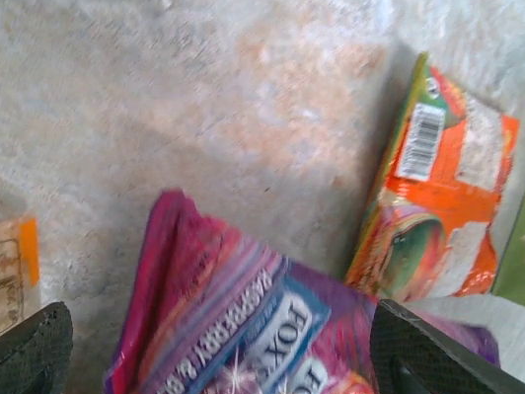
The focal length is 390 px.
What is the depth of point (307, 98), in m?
0.167
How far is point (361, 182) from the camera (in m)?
0.205
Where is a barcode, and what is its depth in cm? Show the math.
Position in the image: (421, 141)
Edge pixels: (412, 178), (432, 107)
Span in the image = sqrt((432 - 412)**2 + (178 - 107)**2) = 74 px
Actual span ~ 3.6 cm
Distance from the camera = focal length * actual span / span in the image = 390 * 3.6 / 74 = 19.0 cm
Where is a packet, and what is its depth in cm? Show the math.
Position in the image: (424, 245)
Edge pixels: (413, 299), (474, 97)
Span in the image = sqrt((474 - 413)**2 + (299 - 97)**2) = 211 px
Actual span ~ 12.0 cm
Distance from the camera = focal length * actual span / span in the image = 390 * 12.0 / 211 = 22.2 cm
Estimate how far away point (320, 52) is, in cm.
16.5
